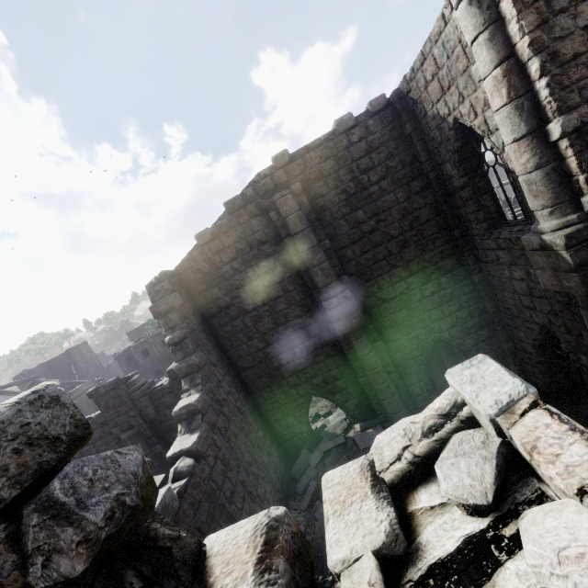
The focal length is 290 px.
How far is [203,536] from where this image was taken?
19.5 ft

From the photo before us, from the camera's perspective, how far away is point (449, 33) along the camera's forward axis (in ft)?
20.0

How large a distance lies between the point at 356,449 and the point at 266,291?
6323mm

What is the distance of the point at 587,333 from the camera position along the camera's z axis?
6.38 metres

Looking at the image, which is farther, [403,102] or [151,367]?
[151,367]

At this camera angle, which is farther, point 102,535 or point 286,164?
point 286,164

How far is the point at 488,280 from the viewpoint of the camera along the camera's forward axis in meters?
9.57

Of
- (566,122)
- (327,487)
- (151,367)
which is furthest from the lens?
(151,367)

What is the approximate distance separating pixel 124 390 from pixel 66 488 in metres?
11.5

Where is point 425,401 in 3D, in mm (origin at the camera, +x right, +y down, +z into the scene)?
(4947, 4051, 11031)

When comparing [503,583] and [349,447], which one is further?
[349,447]

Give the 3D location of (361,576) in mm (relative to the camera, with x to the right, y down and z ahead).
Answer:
(323, 1352, 1407)

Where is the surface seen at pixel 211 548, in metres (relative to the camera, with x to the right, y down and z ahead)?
(-0.52, 1.62, 1.87)

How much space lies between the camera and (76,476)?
143 centimetres

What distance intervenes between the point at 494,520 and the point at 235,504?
25.3 ft

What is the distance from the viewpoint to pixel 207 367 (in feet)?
30.7

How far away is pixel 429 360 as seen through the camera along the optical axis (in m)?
11.0

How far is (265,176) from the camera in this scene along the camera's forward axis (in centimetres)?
980

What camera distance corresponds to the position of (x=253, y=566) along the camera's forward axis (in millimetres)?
1595

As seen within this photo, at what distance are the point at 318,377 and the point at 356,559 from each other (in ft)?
31.9

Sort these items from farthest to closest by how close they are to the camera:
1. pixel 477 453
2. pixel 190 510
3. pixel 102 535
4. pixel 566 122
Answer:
pixel 190 510
pixel 566 122
pixel 477 453
pixel 102 535

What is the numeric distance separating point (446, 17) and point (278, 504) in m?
13.3

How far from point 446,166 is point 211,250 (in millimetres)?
7854
